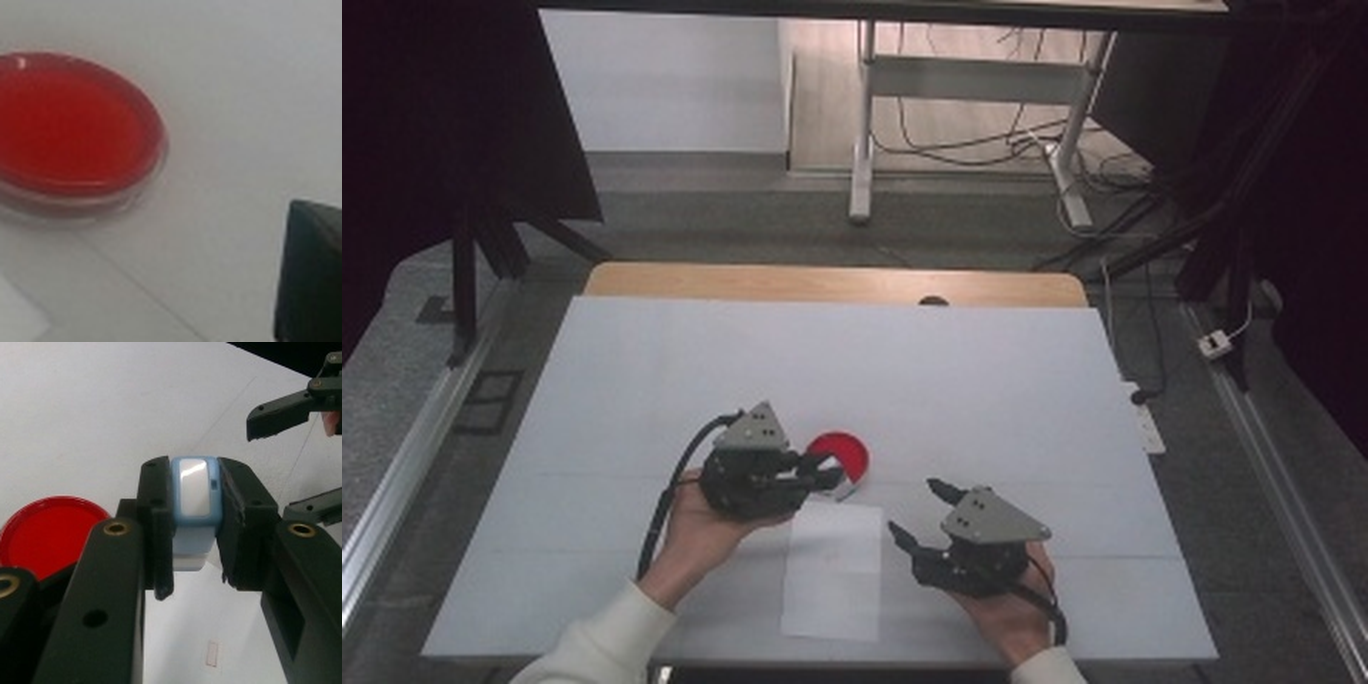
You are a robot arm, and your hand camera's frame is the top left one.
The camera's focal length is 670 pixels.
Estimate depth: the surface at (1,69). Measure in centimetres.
Approximately 24.0 cm.

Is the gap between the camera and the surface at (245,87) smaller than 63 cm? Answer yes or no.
Yes.

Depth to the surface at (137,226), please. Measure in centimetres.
Approximately 22.1 cm.

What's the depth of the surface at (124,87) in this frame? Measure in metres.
Approximately 0.250 m.

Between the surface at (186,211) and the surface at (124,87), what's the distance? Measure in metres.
Approximately 0.052 m.

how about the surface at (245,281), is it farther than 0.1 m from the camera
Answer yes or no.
Yes.

